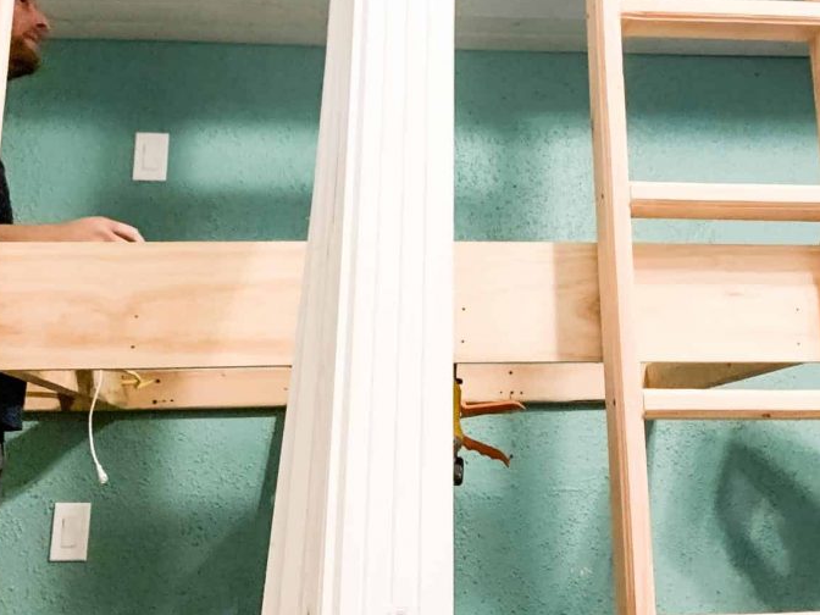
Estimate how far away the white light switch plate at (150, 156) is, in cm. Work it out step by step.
Edge pixels: (150, 132), (150, 182)
True size ≈ 12.6 cm
Size in the image = 182 - 132 = 50 px
Focal length ≈ 970 px
Depth = focal length · true size / size in the image = 970 · 12.6 / 50 = 244.4 cm
